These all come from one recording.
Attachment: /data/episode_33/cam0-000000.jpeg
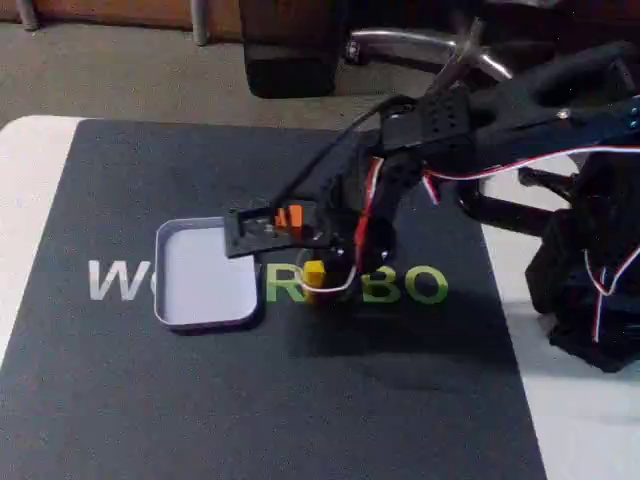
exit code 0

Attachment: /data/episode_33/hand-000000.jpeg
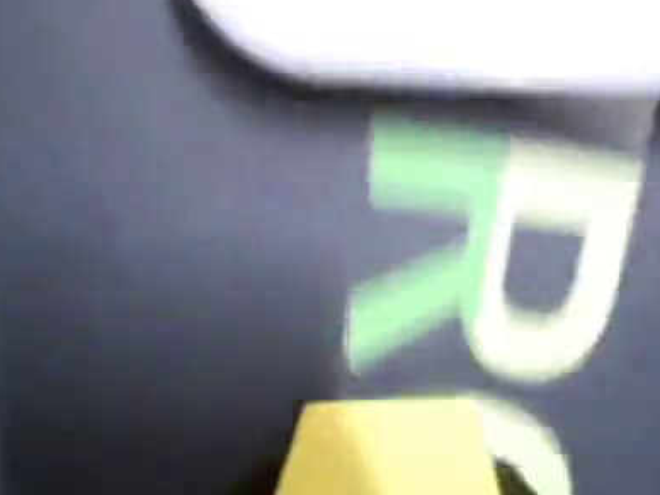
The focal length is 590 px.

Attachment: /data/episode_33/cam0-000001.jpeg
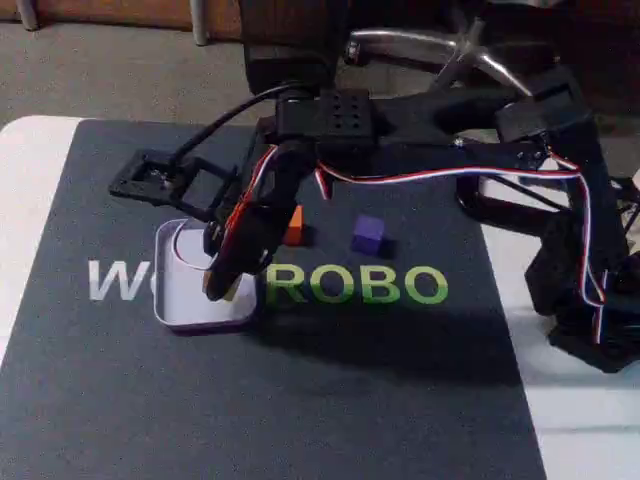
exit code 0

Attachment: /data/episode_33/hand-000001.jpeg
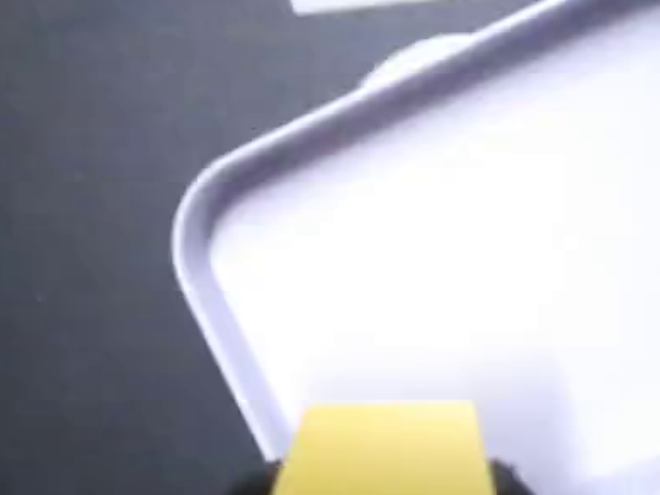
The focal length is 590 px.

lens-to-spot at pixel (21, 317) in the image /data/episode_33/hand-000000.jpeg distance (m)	0.101
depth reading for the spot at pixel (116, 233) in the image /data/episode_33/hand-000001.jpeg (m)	0.118
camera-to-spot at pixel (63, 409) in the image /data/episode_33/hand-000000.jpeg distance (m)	0.105
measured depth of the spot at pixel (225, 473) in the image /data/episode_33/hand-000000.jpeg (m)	0.107
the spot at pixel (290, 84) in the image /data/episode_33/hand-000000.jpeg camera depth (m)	0.088
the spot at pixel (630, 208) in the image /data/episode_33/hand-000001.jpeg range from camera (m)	0.100
